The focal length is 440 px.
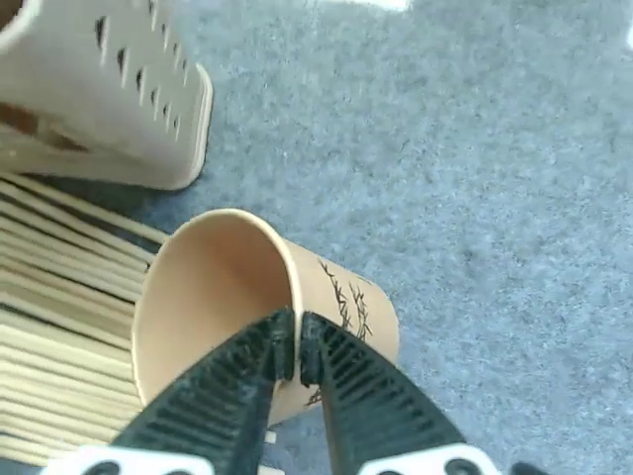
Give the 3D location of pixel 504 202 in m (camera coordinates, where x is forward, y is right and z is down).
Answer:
(0.262, 0.104, -0.021)

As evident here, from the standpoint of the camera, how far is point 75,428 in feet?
0.81

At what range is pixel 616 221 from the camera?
10.42 inches

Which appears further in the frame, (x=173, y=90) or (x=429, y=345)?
(x=429, y=345)

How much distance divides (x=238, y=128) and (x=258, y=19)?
0.06 meters

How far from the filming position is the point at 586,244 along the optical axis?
0.865ft

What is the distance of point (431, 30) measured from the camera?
0.853 feet

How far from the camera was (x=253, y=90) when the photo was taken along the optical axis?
0.837ft

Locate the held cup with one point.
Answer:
[213,296]

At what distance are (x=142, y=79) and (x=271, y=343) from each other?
10.7 centimetres

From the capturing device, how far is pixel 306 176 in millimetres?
256

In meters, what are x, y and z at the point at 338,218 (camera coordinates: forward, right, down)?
(0.257, 0.006, -0.011)

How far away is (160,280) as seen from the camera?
16.8 centimetres

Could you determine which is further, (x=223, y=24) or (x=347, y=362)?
(x=223, y=24)

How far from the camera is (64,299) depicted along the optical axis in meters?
0.25

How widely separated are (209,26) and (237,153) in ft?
0.24

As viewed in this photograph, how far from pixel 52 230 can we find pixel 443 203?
220mm

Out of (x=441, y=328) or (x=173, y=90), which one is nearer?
(x=173, y=90)
